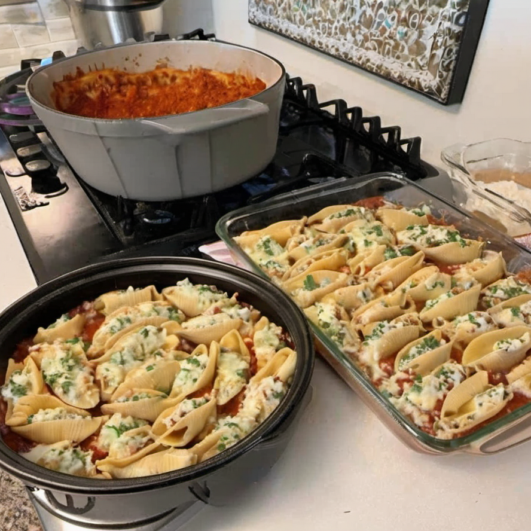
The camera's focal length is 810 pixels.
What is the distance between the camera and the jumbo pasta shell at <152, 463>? 24.6in
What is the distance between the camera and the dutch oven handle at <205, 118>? 31.5in
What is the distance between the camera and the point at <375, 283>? 30.3in
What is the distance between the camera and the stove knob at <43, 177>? 38.5in
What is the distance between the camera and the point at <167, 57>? 41.6in
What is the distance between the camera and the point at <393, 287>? 30.5in
